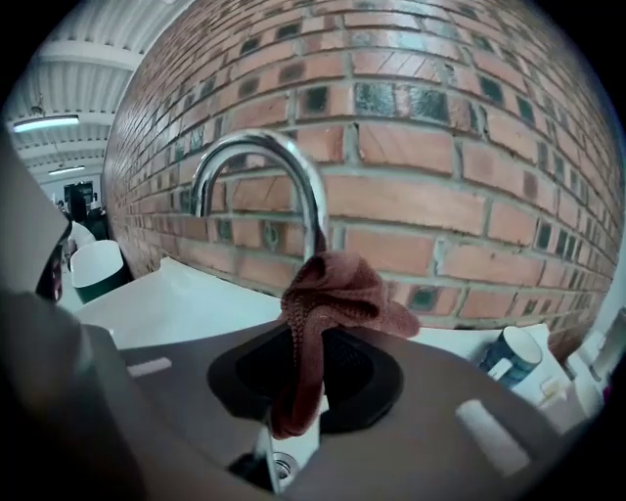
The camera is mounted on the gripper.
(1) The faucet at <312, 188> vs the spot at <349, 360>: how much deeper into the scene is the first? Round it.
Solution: 3cm.
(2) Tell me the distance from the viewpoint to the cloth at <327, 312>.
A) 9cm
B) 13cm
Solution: A
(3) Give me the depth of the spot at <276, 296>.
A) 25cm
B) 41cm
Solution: A
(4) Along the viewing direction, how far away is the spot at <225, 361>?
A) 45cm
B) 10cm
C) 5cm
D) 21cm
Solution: C
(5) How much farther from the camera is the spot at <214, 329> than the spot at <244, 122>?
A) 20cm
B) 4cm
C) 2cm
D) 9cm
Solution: B
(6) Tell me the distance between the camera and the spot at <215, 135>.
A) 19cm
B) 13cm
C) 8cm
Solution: A
